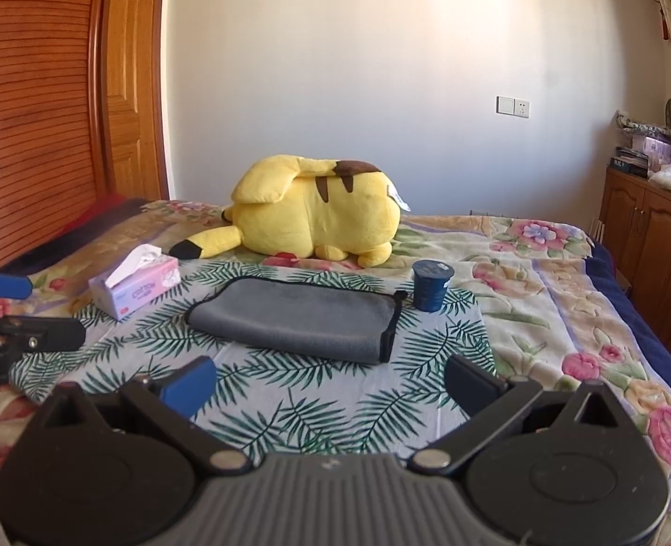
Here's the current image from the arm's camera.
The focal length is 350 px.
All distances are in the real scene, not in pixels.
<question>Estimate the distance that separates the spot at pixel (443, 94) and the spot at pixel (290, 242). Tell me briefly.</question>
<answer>About 119.2 cm.</answer>
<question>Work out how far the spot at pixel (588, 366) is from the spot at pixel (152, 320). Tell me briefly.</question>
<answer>~68.2 cm</answer>
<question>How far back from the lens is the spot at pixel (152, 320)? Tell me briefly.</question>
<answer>48.6 cm.</answer>
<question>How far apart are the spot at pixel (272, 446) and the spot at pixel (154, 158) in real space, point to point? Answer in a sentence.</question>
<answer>I'd say 191.9 cm.</answer>
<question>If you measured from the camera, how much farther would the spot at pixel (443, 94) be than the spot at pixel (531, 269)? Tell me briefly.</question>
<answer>70.5 cm.</answer>
